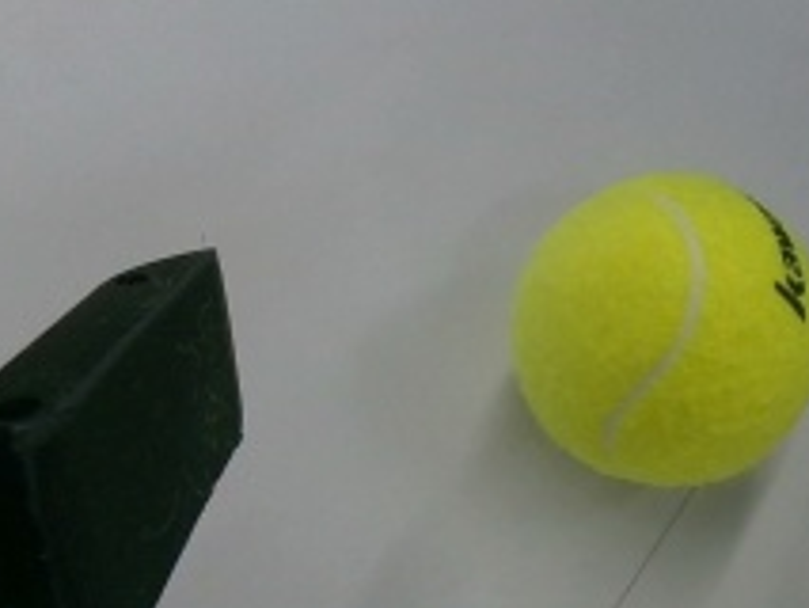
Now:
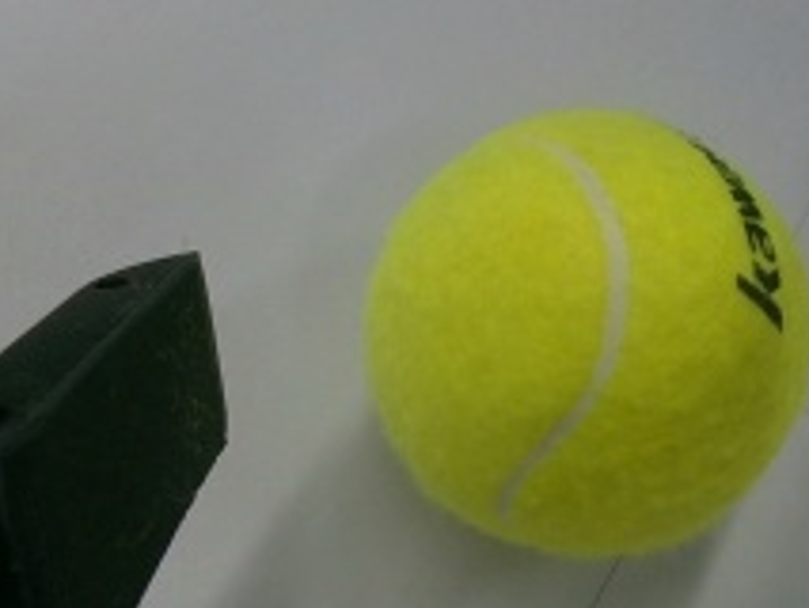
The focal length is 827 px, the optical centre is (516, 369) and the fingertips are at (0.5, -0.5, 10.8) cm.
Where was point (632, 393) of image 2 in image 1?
[703, 349]
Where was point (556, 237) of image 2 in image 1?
[657, 248]
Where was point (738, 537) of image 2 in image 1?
[771, 504]
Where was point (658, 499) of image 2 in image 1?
[717, 428]
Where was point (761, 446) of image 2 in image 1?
[789, 400]
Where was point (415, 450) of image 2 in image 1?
[550, 394]
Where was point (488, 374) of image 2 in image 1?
[608, 334]
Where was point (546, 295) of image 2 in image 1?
[650, 284]
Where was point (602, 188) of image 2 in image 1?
[687, 220]
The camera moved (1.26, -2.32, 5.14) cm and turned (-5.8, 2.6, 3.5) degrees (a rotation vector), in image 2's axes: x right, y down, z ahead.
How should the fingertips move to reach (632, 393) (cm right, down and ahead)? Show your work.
In image 1: (703, 349)
Lens distortion: small
With the camera's turn undone = (703, 349) rotated by (5.8, -2.6, -3.5) degrees = (661, 255)
Shift in y = 255 - 393 = -138 px
Pixels from centre = 255 - 369 = -114 px
Depth = (focal length * move down - pixels from centre * move ahead) / shift = (827 * (-2.32) - (-114) * 5.14) / (-138) = (-1918.64 - (-585.96)) / (-138) = -1332.68 / (-138) = 9.7 cm
Right of the camera = (x - centre x) * depth / focal length = (632 - 516) * 9.7 / 827 = 1.4 cm
Down from the camera = (y - centre y) * depth / focal length = (393 - 369) * 9.7 / 827 = 0.3 cm
From the fingertips = (right, down, depth) - fingertips = (1.4, 0.3, 9.7) - (0.5, -0.5, 10.8) = (0.9, 0.8, -1.1) cm
Between the fingers? yes
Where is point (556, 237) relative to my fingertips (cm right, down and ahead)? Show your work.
In image 1: (657, 248)
Lens distortion: small
With the camera's turn undone = (657, 248) rotated by (5.8, -2.6, -3.5) degrees = (611, 155)
Shift in y = 155 - 237 = -82 px
Pixels from centre = 155 - 369 = -214 px
Depth = (focal length * move down - pixels from centre * move ahead) / shift = (827 * (-2.32) - (-214) * 5.14) / (-82) = (-1918.64 - (-1099.96)) / (-82) = -818.68 / (-82) = 10.0 cm
Right of the camera = (x - centre x) * depth / focal length = (556 - 516) * 10.0 / 827 = 0.5 cm
Down from the camera = (y - centre y) * depth / focal length = (237 - 369) * 10.0 / 827 = -1.6 cm
From the fingertips = (right, down, depth) - fingertips = (0.5, -1.6, 10.0) - (0.5, -0.5, 10.8) = (0.0, -1.1, -0.8) cm
Between the fingers? maybe
